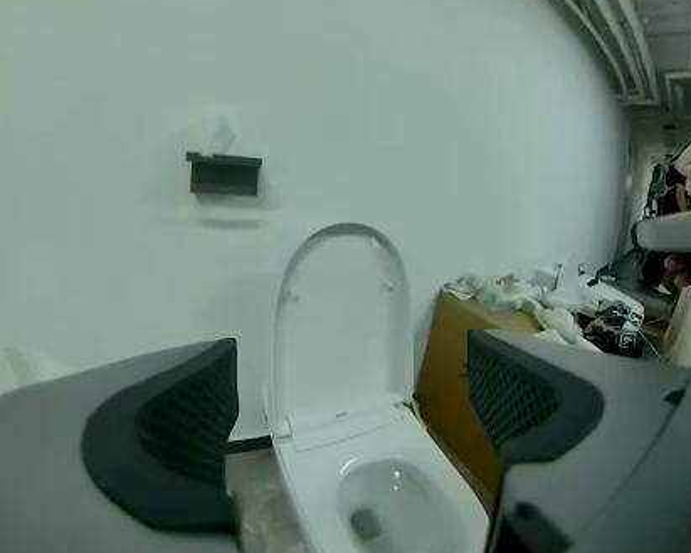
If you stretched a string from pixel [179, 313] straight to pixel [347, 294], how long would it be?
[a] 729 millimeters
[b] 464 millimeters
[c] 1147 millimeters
b
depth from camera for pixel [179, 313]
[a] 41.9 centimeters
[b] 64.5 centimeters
b
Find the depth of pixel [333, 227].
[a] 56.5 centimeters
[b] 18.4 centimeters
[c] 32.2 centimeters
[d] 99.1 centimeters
a
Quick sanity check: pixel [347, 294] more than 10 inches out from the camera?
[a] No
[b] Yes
b
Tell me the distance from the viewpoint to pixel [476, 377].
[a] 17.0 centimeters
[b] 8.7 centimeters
b
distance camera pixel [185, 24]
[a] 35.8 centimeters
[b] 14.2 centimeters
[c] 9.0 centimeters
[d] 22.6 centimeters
a
